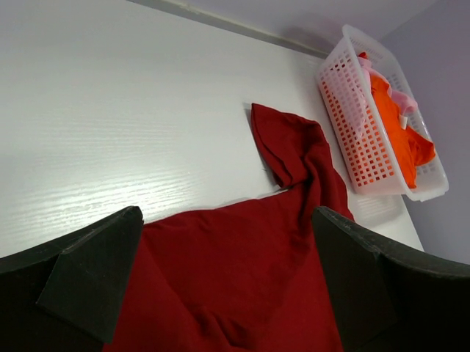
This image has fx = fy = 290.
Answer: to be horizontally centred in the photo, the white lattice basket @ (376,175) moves left.
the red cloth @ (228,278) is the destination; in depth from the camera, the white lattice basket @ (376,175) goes closer
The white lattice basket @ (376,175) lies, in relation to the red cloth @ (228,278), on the right side of it in the image.
